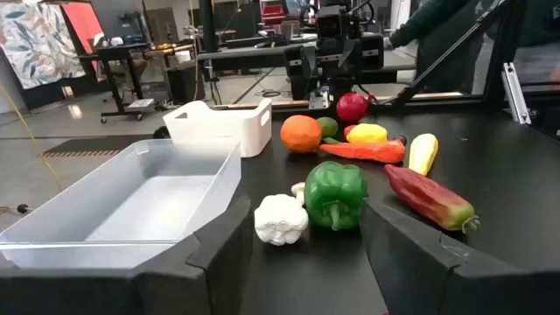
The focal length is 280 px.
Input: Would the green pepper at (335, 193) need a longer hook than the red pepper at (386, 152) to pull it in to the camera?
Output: no
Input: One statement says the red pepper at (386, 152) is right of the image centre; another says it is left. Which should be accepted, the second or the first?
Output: the first
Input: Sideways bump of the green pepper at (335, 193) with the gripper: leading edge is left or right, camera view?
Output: right
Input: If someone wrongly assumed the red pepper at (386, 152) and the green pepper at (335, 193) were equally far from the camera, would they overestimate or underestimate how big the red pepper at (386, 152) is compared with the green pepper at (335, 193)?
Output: underestimate
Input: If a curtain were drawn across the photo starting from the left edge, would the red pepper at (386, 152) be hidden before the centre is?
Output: no
